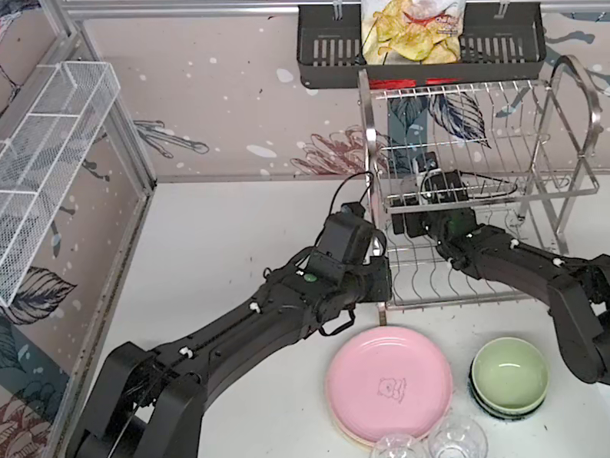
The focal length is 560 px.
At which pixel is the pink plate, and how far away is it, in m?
(386, 380), 0.908 m
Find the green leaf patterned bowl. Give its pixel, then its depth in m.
(505, 397), 0.876 m
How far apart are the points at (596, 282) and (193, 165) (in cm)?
92.1
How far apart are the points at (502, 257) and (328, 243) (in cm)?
24.0
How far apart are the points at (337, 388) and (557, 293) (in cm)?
43.0
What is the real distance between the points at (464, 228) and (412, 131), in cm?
39.5
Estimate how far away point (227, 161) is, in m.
1.258
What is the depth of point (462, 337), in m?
0.972
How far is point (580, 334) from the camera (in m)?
0.627
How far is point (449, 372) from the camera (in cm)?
88.3
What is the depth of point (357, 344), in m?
0.937
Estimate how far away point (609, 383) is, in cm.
63.0
